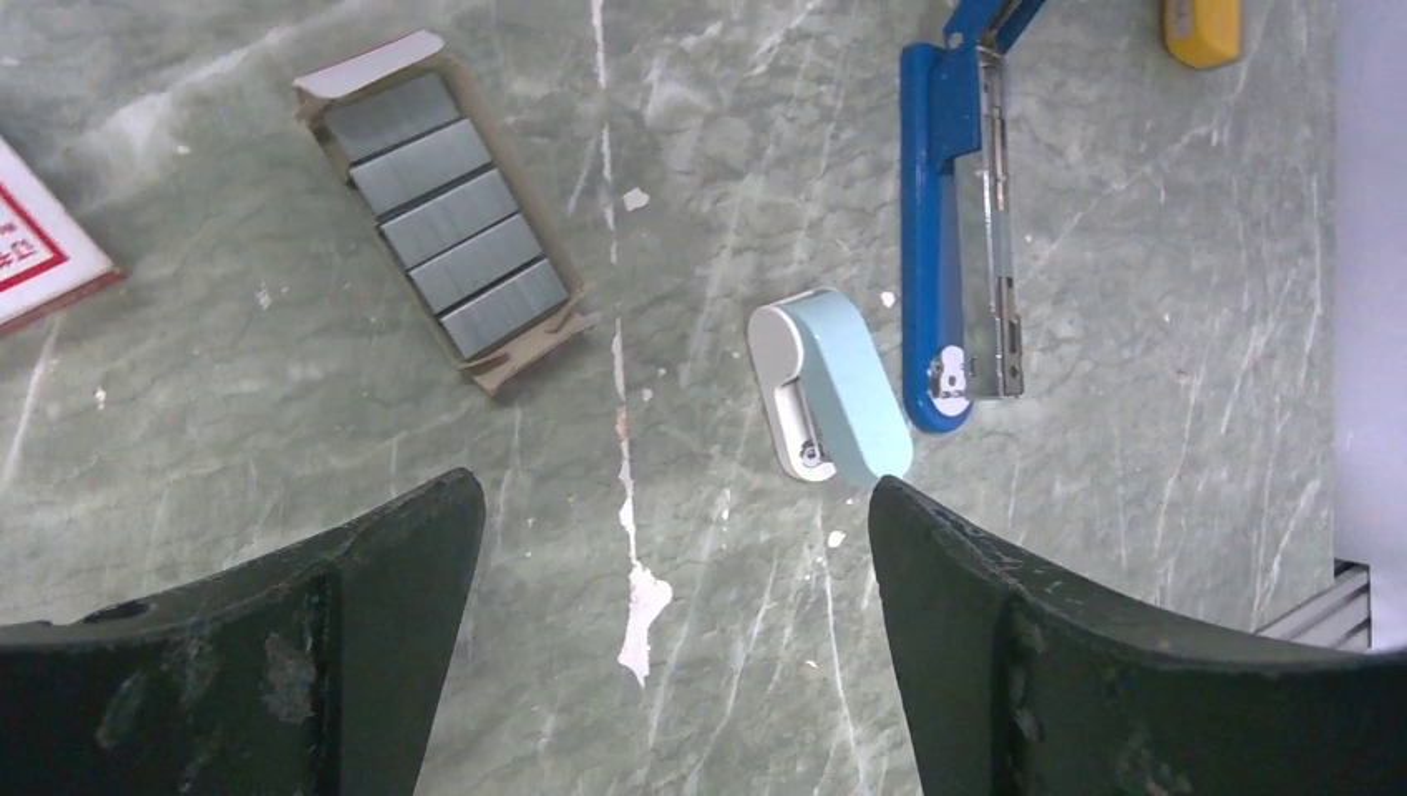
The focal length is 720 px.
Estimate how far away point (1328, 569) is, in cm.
54.2
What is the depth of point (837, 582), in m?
0.27
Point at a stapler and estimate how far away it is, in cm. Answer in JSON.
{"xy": [949, 249], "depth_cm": 28.2}
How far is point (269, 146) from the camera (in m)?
0.17
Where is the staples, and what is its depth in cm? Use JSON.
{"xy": [445, 216], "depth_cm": 18.5}
